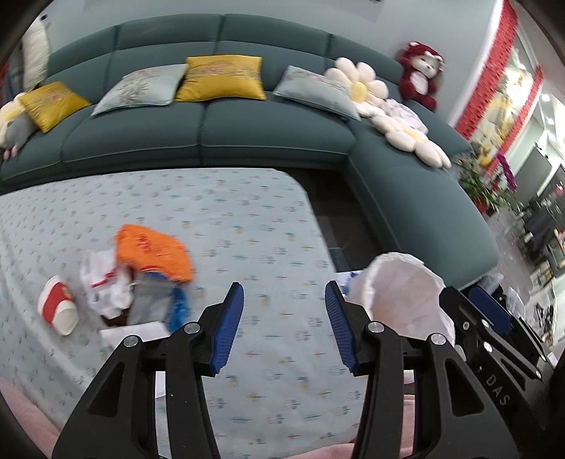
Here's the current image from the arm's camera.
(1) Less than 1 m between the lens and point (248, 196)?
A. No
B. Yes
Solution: B
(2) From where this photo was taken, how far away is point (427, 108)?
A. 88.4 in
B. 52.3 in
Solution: B
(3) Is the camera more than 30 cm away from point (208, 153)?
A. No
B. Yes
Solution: B
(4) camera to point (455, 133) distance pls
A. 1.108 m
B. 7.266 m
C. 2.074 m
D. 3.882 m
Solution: A
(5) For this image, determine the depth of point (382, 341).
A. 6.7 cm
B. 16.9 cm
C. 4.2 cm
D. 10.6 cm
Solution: A
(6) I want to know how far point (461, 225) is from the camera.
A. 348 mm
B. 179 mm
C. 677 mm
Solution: C
